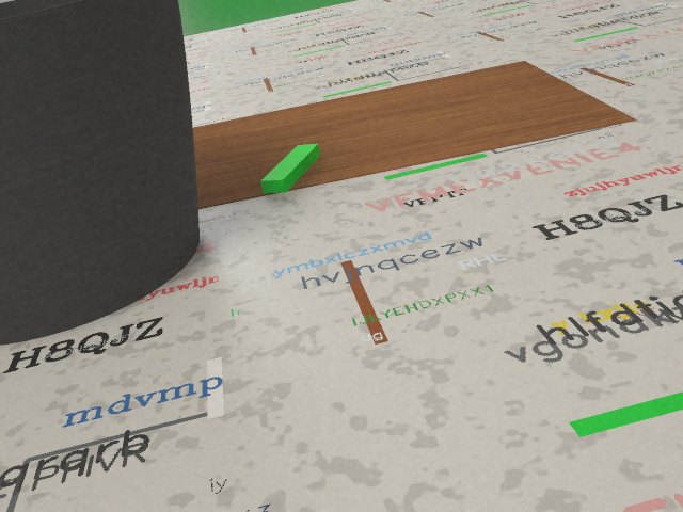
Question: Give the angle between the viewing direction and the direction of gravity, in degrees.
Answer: Around 64°

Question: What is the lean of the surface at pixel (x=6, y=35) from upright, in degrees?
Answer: Around 6°

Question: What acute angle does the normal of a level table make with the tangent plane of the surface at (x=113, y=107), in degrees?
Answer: Around 9°

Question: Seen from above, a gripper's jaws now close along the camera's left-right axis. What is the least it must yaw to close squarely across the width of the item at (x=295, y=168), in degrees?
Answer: Around 22°

